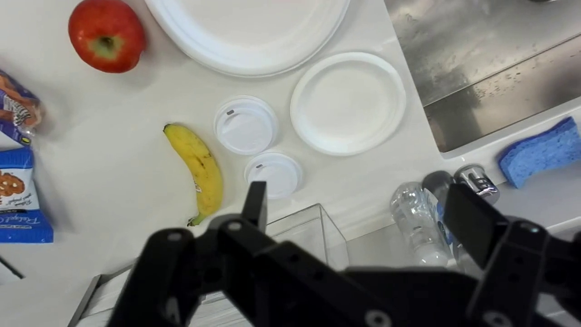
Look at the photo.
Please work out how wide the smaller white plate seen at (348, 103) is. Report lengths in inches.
5.9 inches.

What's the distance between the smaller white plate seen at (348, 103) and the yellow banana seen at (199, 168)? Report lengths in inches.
8.8 inches.

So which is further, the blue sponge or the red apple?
The blue sponge.

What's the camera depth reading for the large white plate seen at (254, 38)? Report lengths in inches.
15.3 inches.

